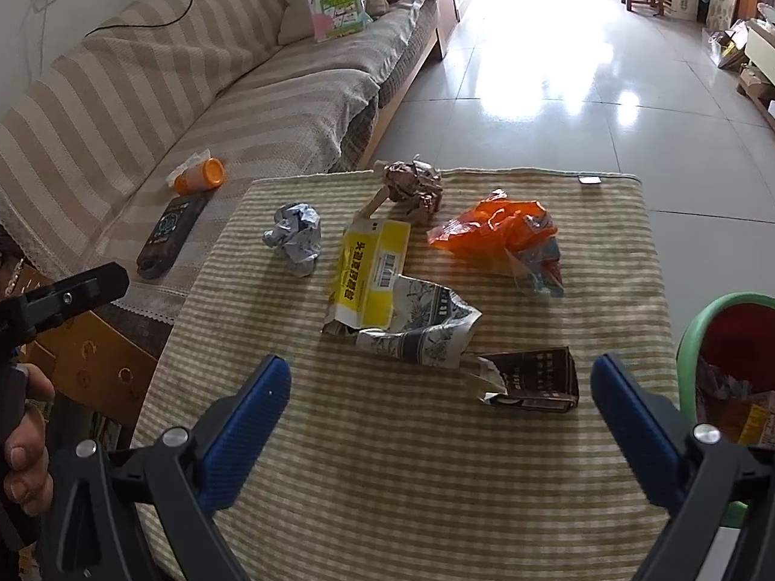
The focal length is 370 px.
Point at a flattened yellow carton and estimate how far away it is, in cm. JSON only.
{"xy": [372, 273], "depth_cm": 33.5}
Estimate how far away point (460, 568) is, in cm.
19.2
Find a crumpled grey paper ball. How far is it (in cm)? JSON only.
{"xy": [295, 236], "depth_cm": 36.8}
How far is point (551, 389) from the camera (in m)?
0.261
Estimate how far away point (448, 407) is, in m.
0.274
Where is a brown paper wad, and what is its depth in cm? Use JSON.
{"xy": [414, 182], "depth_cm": 37.4}
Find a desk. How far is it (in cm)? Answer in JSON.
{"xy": [420, 507], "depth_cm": 22.6}
